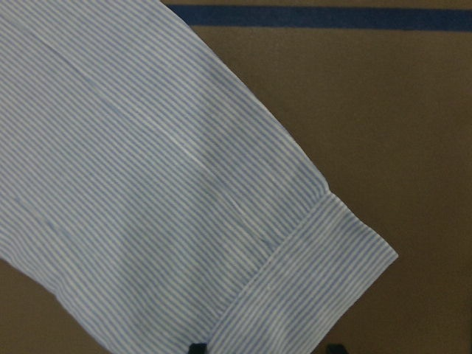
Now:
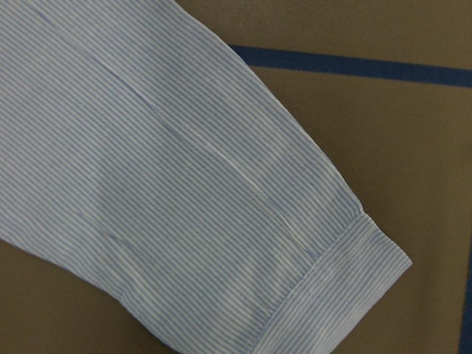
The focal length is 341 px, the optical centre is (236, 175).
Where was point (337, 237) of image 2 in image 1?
[299, 222]
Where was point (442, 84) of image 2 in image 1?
[425, 32]
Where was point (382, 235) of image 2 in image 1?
[356, 220]
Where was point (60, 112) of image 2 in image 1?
[1, 94]
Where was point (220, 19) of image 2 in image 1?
out of view
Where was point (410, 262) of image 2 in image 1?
[395, 255]
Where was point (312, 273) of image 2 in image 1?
[269, 267]
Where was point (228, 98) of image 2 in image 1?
[169, 68]
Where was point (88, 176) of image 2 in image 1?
[26, 159]
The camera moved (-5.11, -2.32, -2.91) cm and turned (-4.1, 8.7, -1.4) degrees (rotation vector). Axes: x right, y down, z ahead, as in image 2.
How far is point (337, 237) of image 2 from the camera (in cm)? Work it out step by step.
Match in image 1: (299, 222)
Lens distortion: small
With the camera's turn undone = (299, 222) rotated by (4.1, -8.7, 1.4) degrees = (245, 198)
Parallax in x = 245 - 337 = -92 px
Pixels from centre = 245 - 236 = 9 px
Depth = (focal length × move right - pixels from centre × move ahead) / parallax = (341 × (-5.11) - 9 × (-2.91)) / (-92) = (-1742.51 - (-26.19)) / (-92) = -1716.32 / (-92) = 18.7 cm
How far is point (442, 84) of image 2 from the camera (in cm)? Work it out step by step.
Match in image 1: (425, 32)
Lens distortion: small
With the camera's turn undone = (425, 32) rotated by (4.1, -8.7, 1.4) degrees = (370, 18)
Parallax in x = 370 - 442 = -72 px
Pixels from centre = 370 - 236 = 134 px
Depth = (focal length × move right - pixels from centre × move ahead) / parallax = (341 × (-5.11) - 134 × (-2.91)) / (-72) = (-1742.51 - (-389.94)) / (-72) = -1352.57 / (-72) = 18.8 cm
